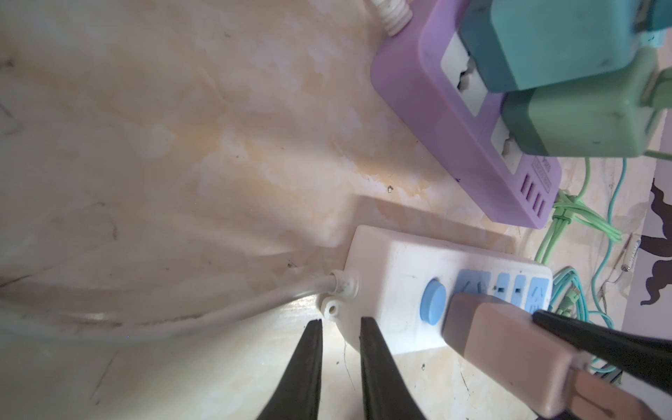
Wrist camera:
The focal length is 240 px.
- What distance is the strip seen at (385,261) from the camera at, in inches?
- About 4.0 inches from the camera.
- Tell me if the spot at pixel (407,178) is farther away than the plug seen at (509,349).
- yes
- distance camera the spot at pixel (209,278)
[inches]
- It's 3.6 inches away.
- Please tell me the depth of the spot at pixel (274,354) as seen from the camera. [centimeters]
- Close to 11.0 centimeters.
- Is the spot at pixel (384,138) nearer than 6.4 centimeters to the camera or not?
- no
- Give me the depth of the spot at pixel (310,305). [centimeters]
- About 11.6 centimeters from the camera.
